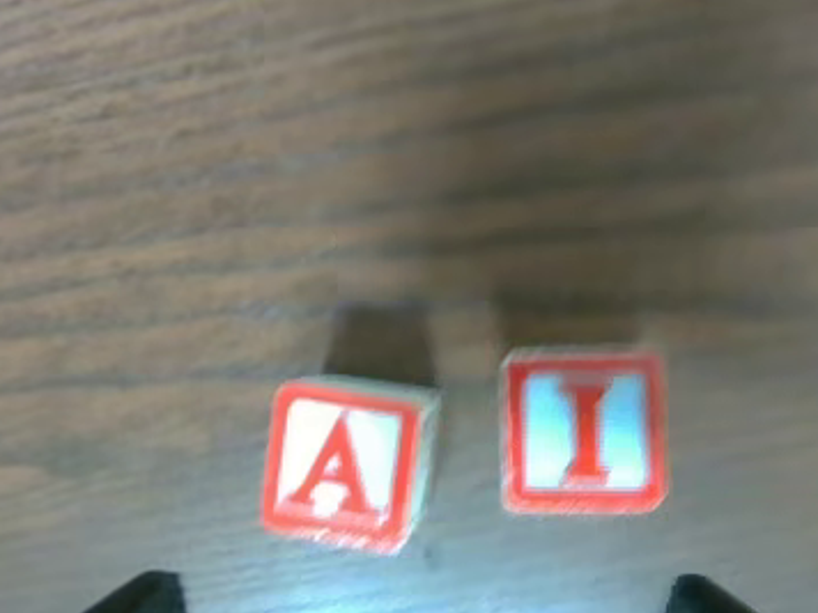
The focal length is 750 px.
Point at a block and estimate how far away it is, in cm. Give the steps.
Pixel: (582, 396)
Edges: (502, 431), (665, 431)
Span in pixels = 665 - 502 = 163 px
Actual span ≈ 3.0 cm
Depth = focal length · actual span / span in pixels = 750 · 3.0 / 163 = 13.8 cm
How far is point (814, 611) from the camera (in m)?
0.17
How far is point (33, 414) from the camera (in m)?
0.19
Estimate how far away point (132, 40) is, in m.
0.19
